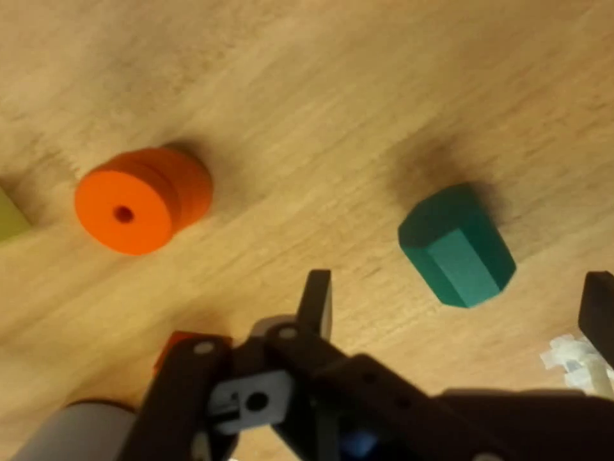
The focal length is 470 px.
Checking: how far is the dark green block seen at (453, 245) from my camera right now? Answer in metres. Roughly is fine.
~0.19 metres
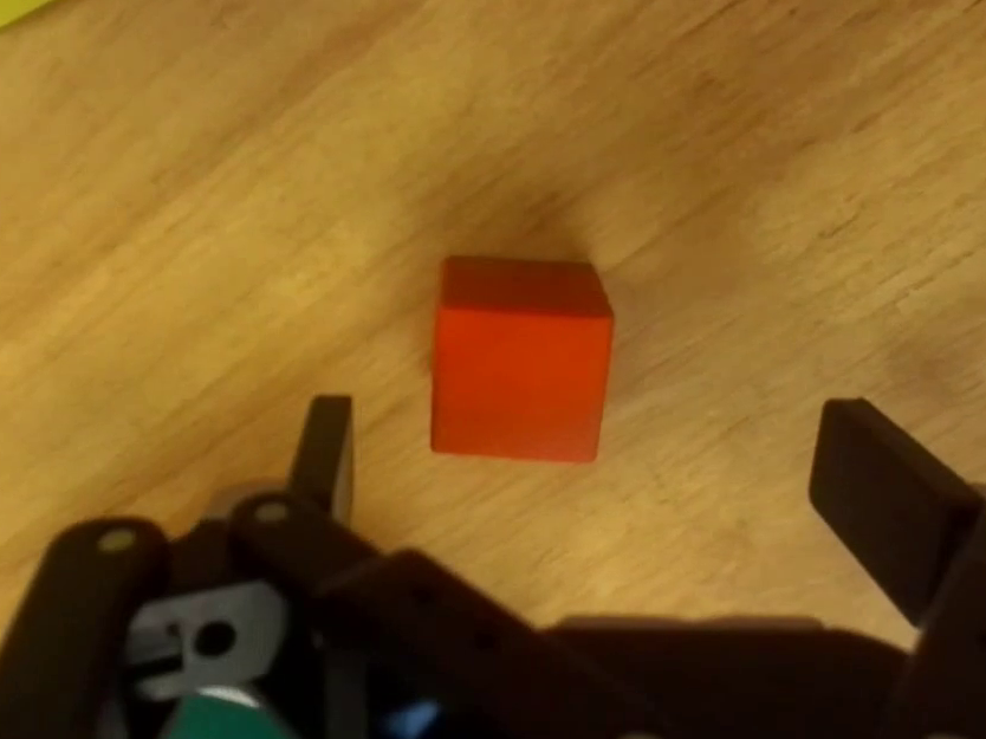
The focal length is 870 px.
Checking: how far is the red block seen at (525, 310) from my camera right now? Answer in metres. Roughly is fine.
~0.16 metres
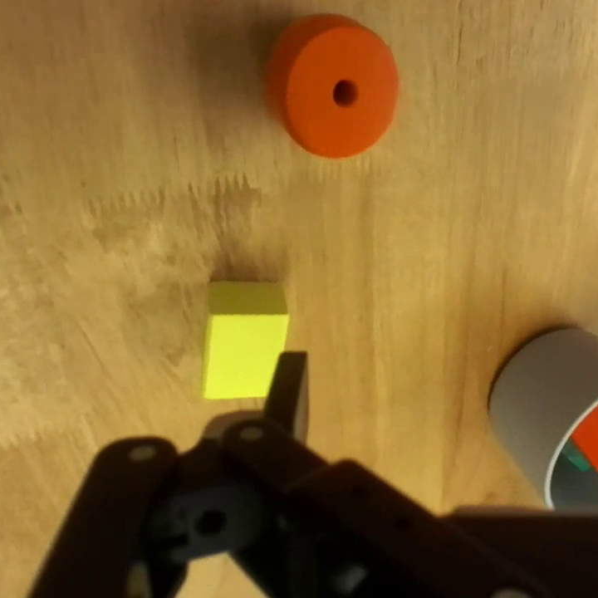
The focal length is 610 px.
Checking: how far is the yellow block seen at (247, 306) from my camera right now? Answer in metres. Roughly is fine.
~0.21 metres
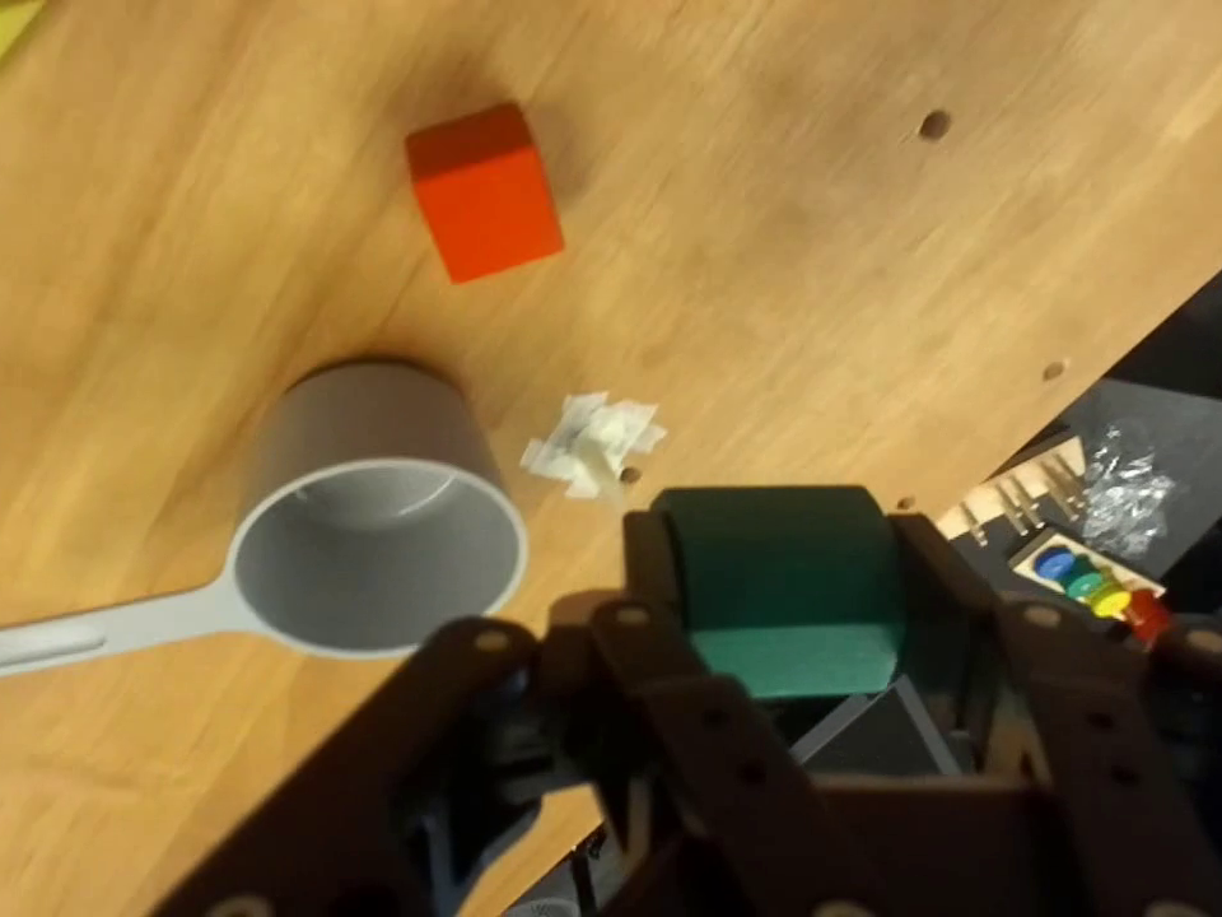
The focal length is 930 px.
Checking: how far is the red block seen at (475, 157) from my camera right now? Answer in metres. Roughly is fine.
~0.24 metres
